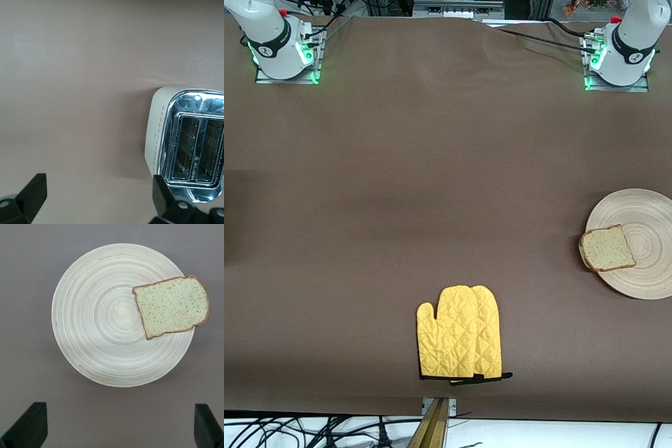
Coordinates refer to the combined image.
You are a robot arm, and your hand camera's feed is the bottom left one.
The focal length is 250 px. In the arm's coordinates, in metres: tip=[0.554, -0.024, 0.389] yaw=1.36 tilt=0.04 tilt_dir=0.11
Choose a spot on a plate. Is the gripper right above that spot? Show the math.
Plate: pixel (93, 318)
Spot straight below the gripper: (130, 320)
Gap right in the image: about -0.079 m
Gap up in the image: about 0.006 m
Image right, in the arm's axes = (cos(yaw), sin(yaw)) = (cos(1.36), sin(1.36)) = (0.209, 0.978)
Image up, in the arm's axes = (-sin(yaw), cos(yaw)) = (-0.978, 0.209)
Move = gap right * image right + gap up * image up = -0.079 * (0.209, 0.978) + 0.006 * (-0.978, 0.209) = (-0.022, -0.076) m
Target = tip + move = (0.554, -0.024) + (-0.022, -0.076) = (0.532, -0.100) m
Distance to move = sqrt((-0.022)^2 + (-0.076)^2) = 0.079 m
Lined up (within 0.02 m)? 0.079 >= 0.02, so no
